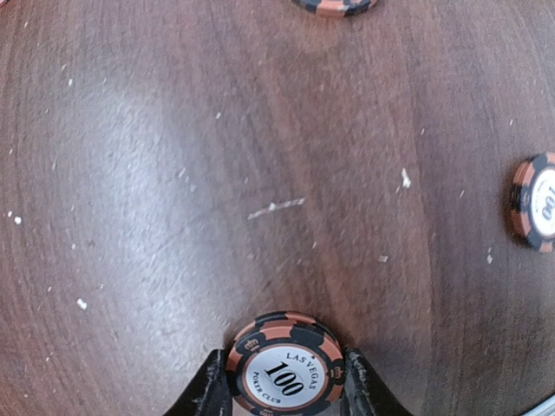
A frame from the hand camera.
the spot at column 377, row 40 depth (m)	0.090
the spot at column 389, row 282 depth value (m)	0.093
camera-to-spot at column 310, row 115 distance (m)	0.092
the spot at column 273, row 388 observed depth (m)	0.082
